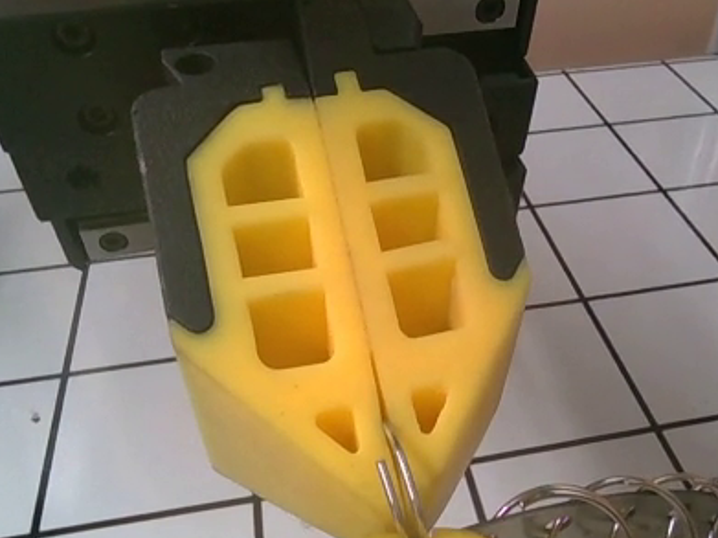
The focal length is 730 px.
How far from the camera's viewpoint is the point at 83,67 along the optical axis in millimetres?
122

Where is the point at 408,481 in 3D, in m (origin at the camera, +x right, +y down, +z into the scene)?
(0.006, 0.026, 0.089)

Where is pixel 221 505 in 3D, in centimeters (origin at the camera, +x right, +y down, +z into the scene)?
(-6.3, 11.0, 33.4)

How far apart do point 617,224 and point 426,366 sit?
428 mm

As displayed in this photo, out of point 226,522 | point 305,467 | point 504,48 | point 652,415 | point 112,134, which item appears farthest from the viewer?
point 652,415

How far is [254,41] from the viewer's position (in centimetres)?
12.5

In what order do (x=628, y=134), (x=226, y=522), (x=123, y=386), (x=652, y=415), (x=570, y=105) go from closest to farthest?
1. (x=226, y=522)
2. (x=652, y=415)
3. (x=123, y=386)
4. (x=628, y=134)
5. (x=570, y=105)

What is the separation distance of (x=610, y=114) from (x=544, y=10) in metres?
0.17

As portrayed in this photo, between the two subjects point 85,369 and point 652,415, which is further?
point 85,369

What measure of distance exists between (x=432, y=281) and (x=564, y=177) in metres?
0.46

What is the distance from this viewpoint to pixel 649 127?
586mm

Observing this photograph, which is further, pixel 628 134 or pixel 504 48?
pixel 628 134

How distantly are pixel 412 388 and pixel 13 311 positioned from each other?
41.4 centimetres

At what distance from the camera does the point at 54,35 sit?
117 millimetres

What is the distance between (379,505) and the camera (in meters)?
0.09

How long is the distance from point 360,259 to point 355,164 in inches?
0.59

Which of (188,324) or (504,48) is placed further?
(504,48)

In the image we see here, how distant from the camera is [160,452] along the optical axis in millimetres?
360

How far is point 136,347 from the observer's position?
41.8 centimetres

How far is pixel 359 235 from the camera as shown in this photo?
0.10 meters

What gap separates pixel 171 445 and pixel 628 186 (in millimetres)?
362

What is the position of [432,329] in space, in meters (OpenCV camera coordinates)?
(0.011, 0.009, 0.107)

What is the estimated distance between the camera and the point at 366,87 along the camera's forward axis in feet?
0.37
